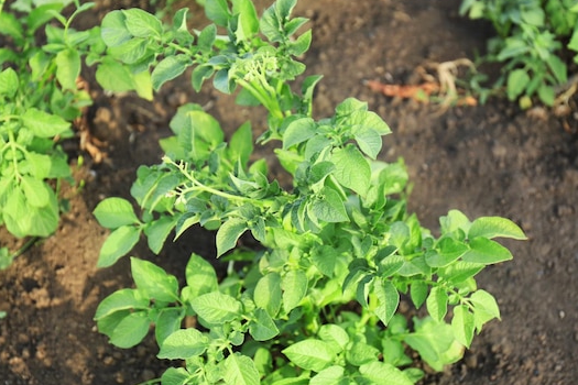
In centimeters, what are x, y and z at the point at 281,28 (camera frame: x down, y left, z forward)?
(-42, 2, 208)

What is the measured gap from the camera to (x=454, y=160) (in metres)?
3.26

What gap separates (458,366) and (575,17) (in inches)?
61.2

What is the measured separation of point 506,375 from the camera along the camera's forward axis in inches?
106

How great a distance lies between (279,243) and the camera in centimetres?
218

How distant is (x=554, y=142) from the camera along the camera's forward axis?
3.28 m

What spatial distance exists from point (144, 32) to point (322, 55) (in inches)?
59.0

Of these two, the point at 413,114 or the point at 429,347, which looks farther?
the point at 413,114

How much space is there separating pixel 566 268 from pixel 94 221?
5.73 feet

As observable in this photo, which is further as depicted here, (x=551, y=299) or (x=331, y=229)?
(x=551, y=299)

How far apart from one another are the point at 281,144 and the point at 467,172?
75 centimetres

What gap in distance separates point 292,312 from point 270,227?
420 millimetres

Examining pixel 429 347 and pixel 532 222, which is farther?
pixel 532 222

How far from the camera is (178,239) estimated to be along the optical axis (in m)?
3.03

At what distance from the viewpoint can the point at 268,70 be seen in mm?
2064

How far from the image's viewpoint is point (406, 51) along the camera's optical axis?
11.8 feet

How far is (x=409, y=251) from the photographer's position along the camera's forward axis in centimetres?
219

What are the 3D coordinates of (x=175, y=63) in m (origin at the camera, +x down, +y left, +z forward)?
(-0.34, 0.30, 2.14)

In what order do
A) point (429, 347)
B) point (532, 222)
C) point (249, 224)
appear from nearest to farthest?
point (249, 224)
point (429, 347)
point (532, 222)

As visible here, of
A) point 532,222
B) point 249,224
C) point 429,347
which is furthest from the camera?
point 532,222

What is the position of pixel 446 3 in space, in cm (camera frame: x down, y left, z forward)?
(-87, -73, 374)

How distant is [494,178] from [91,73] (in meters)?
1.76

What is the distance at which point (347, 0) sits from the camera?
12.3 ft
